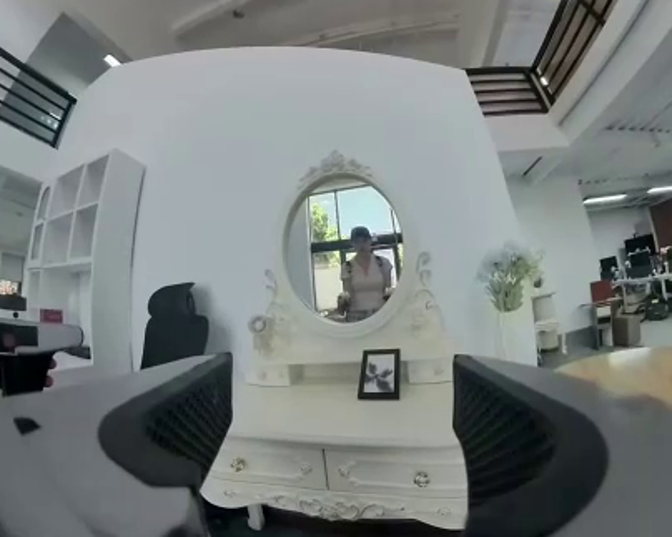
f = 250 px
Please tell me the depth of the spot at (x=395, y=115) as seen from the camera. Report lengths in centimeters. about 97.0 centimeters
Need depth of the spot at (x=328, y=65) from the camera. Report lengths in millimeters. about 1096 millimeters
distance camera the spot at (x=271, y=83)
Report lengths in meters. about 1.147 meters
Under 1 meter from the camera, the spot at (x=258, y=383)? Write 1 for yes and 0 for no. 1
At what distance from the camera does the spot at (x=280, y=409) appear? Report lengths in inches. about 26.2 inches
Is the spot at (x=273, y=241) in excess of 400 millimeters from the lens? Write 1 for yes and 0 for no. 1
